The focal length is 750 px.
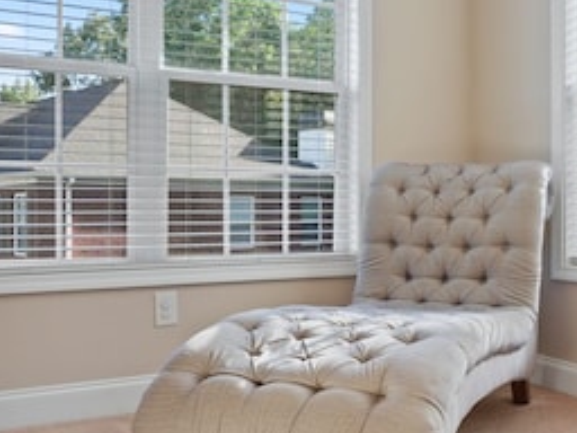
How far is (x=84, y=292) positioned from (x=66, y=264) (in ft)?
0.41

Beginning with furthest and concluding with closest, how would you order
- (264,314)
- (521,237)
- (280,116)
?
(280,116) > (521,237) > (264,314)

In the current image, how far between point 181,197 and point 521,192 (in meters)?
1.41

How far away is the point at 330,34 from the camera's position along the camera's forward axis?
351 cm

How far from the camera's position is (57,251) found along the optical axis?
3.06 metres

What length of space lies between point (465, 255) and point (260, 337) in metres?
1.20

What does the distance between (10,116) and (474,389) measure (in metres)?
1.97

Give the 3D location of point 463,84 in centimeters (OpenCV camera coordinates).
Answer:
(90, -67, 375)

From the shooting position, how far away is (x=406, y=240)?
314cm

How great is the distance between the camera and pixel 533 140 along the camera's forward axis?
3.38m

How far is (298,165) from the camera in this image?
3.46 m

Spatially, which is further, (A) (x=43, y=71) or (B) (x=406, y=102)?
(B) (x=406, y=102)

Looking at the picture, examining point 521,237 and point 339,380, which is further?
point 521,237

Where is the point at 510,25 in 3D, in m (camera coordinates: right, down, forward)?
(1.08, -0.92, 3.51)

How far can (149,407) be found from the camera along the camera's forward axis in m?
1.92

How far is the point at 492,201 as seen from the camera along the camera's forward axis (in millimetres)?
3020

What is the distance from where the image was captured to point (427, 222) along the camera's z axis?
3.12 m

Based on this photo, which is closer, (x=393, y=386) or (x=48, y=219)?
(x=393, y=386)

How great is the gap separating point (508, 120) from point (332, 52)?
0.90 metres

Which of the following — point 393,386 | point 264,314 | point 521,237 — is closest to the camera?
point 393,386

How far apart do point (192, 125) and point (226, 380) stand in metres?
1.58

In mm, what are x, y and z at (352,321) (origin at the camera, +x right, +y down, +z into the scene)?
(203, 320, 2292)

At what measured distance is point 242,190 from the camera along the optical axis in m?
3.35
